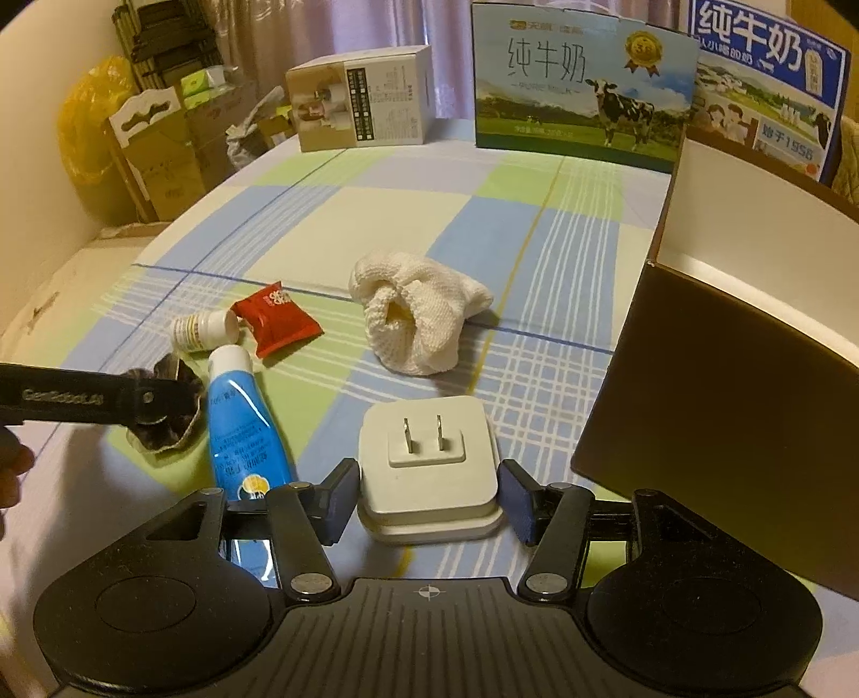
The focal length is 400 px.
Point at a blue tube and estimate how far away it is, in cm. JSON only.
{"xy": [246, 446], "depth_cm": 18.9}
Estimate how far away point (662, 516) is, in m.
0.076
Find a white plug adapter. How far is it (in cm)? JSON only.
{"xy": [428, 456], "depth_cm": 14.2}
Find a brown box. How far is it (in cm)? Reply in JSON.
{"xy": [726, 406], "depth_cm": 10.3}
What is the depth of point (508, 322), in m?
0.255
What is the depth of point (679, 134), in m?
0.368
